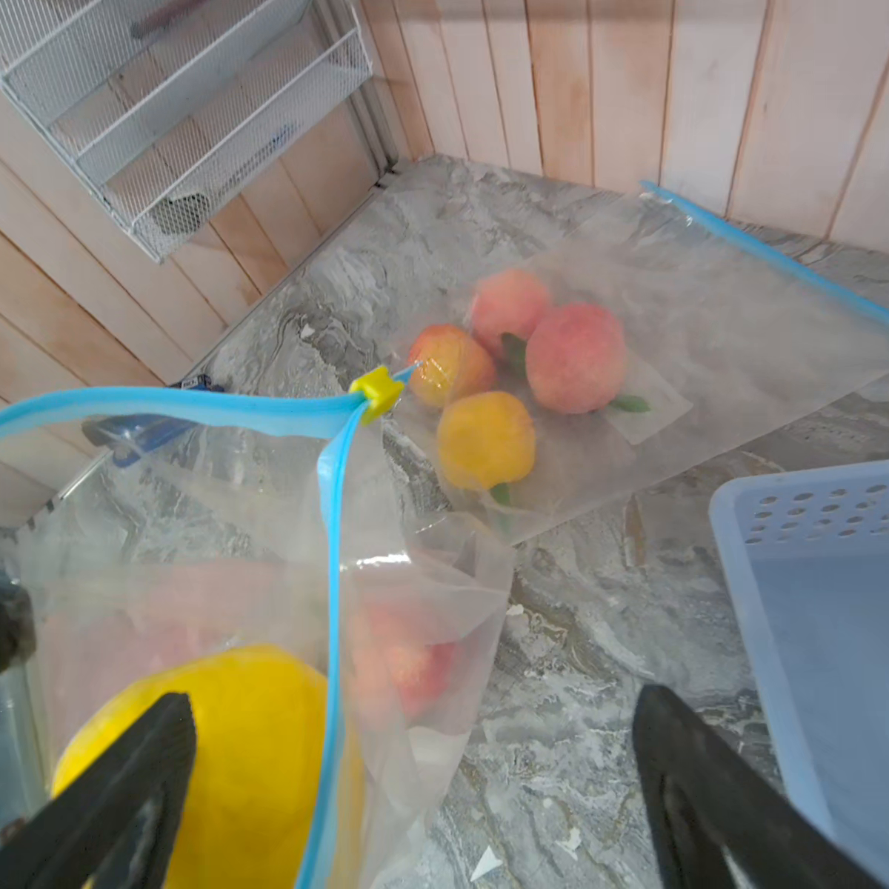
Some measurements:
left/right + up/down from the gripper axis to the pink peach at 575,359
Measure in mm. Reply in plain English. Aligning the claw with the pink peach at 575,359 in the tool frame takes 121 mm right and 27 mm down.
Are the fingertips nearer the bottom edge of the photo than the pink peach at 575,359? Yes.
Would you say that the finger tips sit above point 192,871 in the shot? Yes.
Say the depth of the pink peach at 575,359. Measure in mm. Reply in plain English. The photo places the pink peach at 575,359 at a depth of 365 mm.
